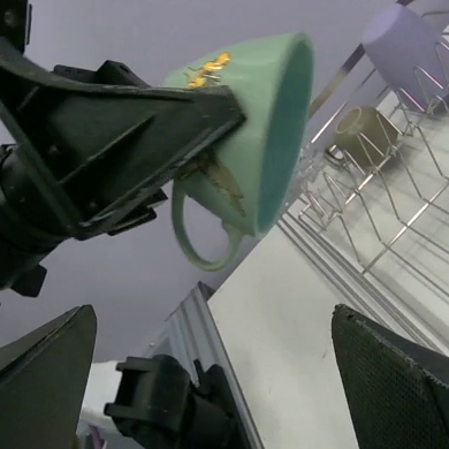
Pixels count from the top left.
Operator: If each half of the frame held a separate inventory, which half's inventory, left or right, would be missing the beige cup at pixel x=365, y=136?
Robot: left
Operator: Looking at a see-through print of this image from behind, is the beige cup at pixel x=365, y=136 to the left or right of the tall mint-green cup at pixel x=241, y=180?
Robot: left
Operator: Should a centred tool travel away from or towards the left side of the frame to grab the dish rack at pixel x=396, y=231?
Robot: away from
